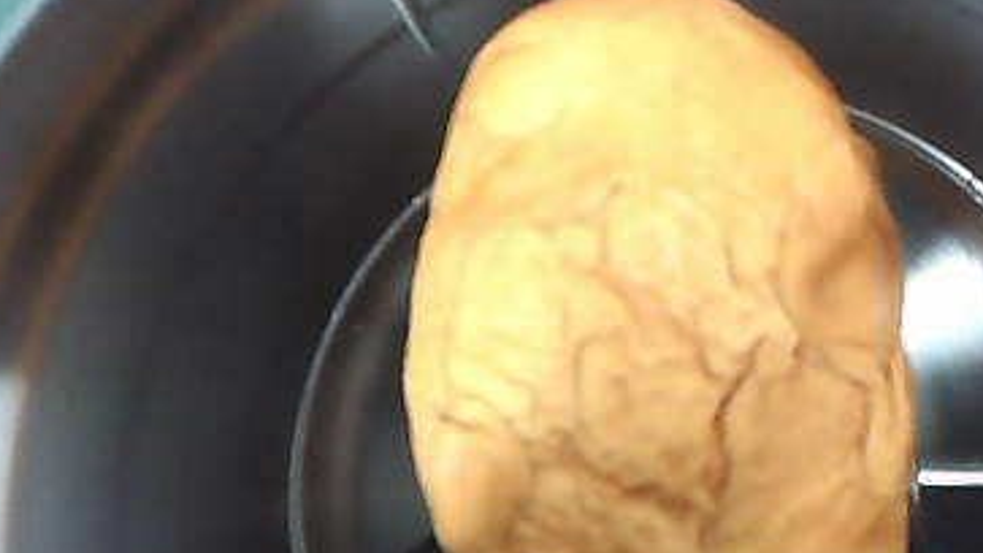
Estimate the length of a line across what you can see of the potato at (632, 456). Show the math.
Actual span ≈ 4.6 cm
Opposite edges: (418, 473), (912, 434)
Apparent span = √((912 − 418)² + (473 − 434)²) = 496 px
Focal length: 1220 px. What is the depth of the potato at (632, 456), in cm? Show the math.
Distance = focal length × actual span ÷ apparent span = 1220 × 4.6 ÷ 496 = 11.3 cm
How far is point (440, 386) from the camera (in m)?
0.112
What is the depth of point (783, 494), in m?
0.107
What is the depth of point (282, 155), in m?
0.147
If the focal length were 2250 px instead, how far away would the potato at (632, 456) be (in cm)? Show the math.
Distance = focal length × actual span ÷ apparent span = 2250 × 4.6 ÷ 496 = 20.9 cm
